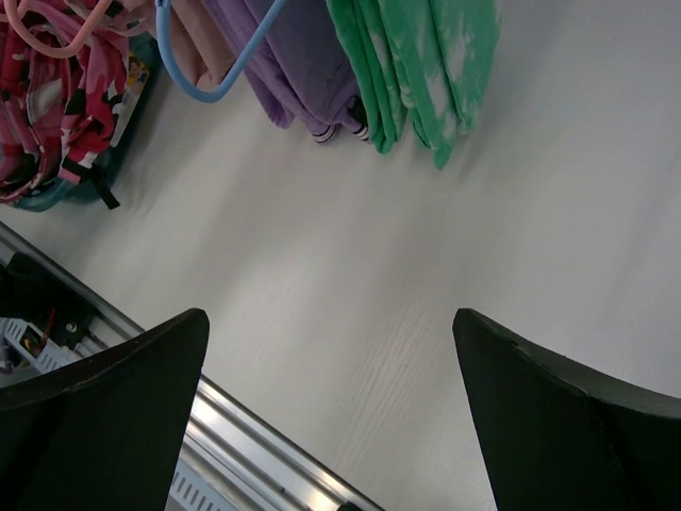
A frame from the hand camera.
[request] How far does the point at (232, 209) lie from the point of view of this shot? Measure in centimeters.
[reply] About 53 centimeters.
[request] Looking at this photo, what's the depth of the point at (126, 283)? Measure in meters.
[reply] About 0.56 meters.
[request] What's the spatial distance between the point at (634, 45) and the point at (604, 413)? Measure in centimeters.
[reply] About 48 centimeters.
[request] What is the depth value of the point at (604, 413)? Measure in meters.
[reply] About 0.07 meters.
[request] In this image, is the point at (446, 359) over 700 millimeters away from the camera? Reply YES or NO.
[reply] NO.
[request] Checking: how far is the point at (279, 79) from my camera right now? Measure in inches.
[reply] About 14 inches.
